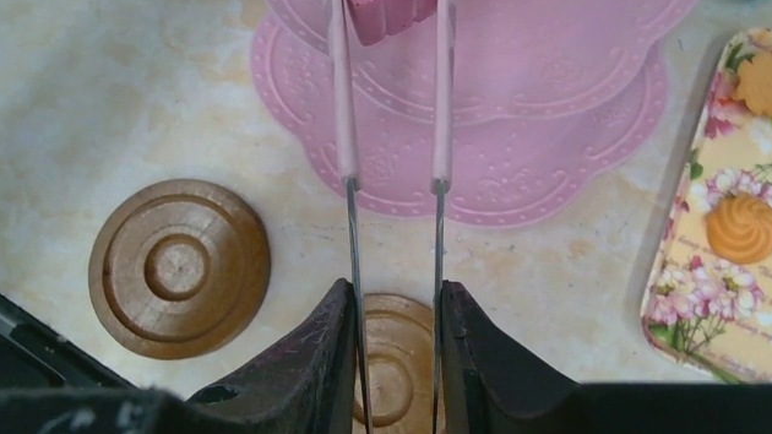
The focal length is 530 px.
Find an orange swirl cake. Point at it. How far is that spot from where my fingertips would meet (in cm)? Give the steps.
Where the fingertips would meet: at (405, 290), depth ≈ 14.9 cm
Orange swirl cake: at (745, 231), depth ≈ 30.2 cm
Forward = object depth - fingertip depth = 30.2 - 14.9 = 15.3 cm
Right of the fingertips ≈ 19.1 cm
Down from the fingertips ≈ -1.2 cm
Distance = √(forward² + right² + down²) = √(15.3² + 19.1² + (-1.2)²) = 24.5 cm
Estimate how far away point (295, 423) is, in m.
0.061
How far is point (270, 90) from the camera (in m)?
0.324
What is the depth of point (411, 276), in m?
0.323
